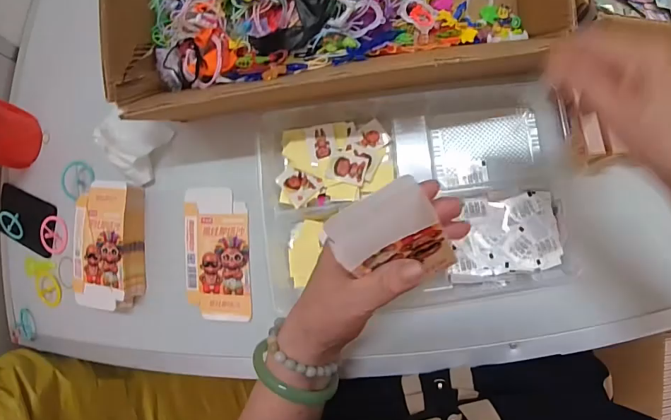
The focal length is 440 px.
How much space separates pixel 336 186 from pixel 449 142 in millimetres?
130

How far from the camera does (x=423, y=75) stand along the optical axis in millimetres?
335

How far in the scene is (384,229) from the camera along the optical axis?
0.266 meters

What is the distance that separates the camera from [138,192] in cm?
50.1

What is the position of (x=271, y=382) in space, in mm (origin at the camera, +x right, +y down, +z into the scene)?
(-60, 143, 343)

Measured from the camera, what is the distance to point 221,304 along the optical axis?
0.480 metres

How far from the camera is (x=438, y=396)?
0.384 metres

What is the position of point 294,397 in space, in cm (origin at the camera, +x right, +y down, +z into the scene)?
(-4.1, 15.5, 34.1)

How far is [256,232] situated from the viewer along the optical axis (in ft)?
1.575

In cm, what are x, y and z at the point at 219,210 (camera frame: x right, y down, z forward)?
(-13.5, 0.3, 49.0)

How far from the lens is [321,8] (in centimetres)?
37.1

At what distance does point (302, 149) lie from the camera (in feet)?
1.485

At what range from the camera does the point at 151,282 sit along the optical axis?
0.501 meters

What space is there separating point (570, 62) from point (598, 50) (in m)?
0.020

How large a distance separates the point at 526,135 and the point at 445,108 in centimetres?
9.6

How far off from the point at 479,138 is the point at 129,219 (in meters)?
0.413
